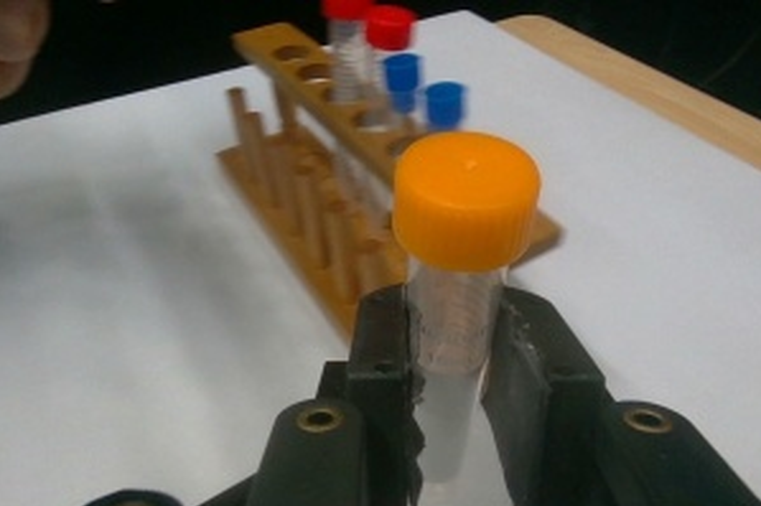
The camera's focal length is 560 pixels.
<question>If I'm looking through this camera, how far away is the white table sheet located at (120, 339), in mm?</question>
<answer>281 mm</answer>
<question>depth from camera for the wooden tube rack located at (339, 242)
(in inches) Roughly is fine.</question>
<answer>10 in</answer>
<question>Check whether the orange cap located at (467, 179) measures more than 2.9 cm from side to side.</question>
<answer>nope</answer>
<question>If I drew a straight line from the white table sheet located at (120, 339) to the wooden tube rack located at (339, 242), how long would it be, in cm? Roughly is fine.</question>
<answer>13 cm</answer>
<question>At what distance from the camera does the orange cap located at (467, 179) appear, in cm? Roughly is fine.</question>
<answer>6 cm</answer>
